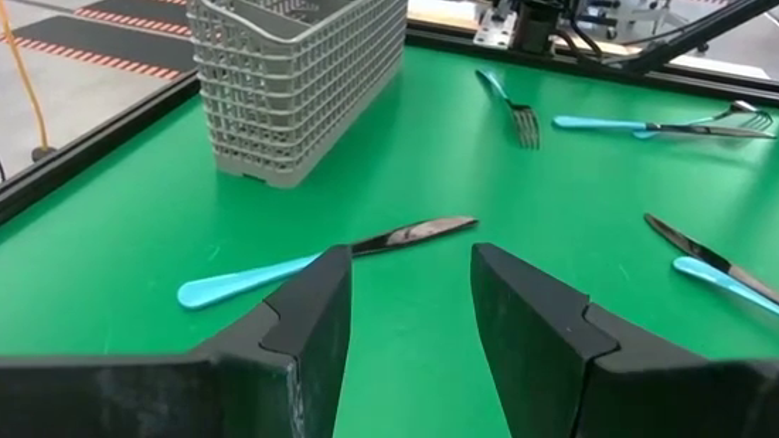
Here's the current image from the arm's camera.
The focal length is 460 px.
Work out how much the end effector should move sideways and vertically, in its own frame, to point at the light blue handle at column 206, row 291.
0.124 metres to the left and 0.114 metres down

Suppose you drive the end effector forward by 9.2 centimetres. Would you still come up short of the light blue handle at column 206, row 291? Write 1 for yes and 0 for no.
1

